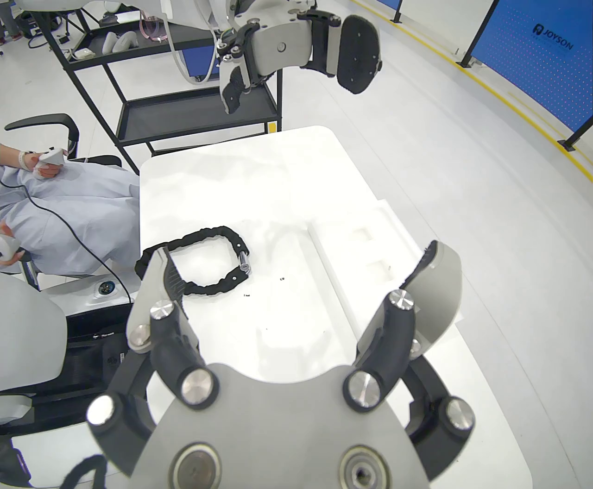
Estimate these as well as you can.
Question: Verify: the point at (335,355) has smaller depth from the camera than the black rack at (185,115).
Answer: yes

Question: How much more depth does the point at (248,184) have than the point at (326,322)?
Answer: Just about 16.3 cm.

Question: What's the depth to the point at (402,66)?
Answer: 239.4 cm, roughly.

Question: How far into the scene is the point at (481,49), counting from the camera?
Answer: The point at (481,49) sits about 229.4 cm away.

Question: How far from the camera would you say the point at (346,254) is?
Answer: Estimated at 46.9 cm.

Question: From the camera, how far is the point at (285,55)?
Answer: Close to 20.7 cm.

